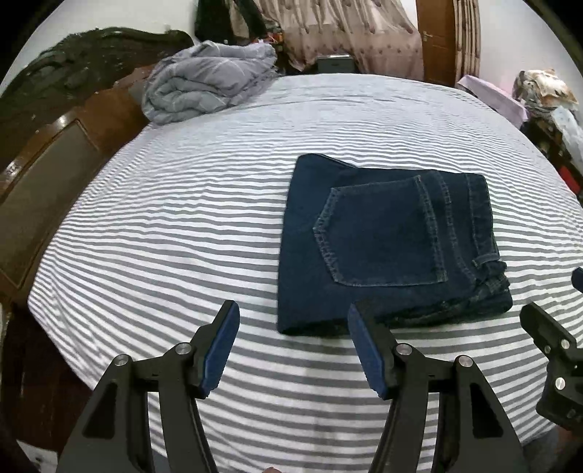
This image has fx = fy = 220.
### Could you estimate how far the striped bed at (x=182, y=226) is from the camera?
Maybe 352 mm.

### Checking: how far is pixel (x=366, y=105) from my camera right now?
It's 598 mm away.

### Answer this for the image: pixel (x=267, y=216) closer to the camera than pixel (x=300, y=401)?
No

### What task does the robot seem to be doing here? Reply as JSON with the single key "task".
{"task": "folding a garment"}

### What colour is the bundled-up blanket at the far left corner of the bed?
Grey

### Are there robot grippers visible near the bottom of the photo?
Yes, there are

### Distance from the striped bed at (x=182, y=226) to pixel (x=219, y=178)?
It's about 131 mm.

